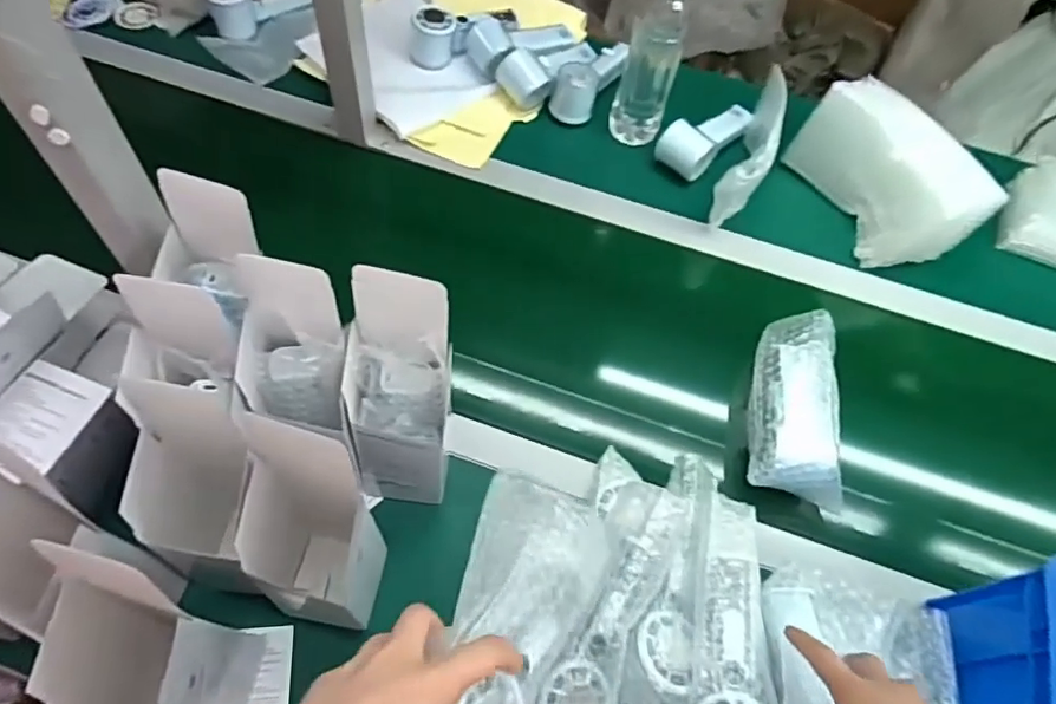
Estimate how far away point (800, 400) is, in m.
0.632
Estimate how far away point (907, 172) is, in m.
0.733
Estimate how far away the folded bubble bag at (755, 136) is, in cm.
79.0
